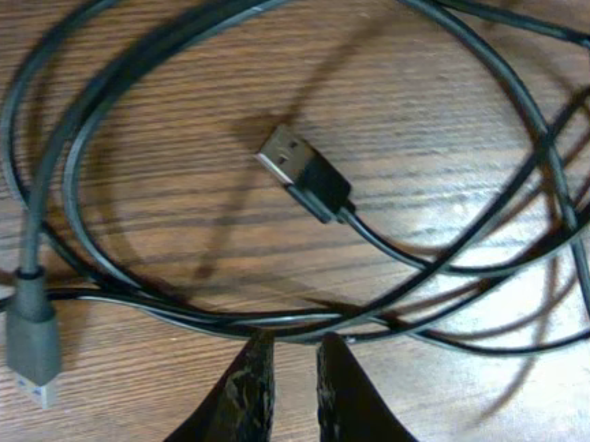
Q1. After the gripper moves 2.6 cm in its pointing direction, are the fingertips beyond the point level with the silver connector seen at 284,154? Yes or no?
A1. No.

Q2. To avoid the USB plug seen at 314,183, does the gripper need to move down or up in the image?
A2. Down.

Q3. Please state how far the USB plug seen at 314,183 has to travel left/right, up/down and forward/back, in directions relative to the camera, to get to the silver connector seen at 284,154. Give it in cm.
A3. 0.9 cm left, 0.8 cm up, 0.3 cm forward.

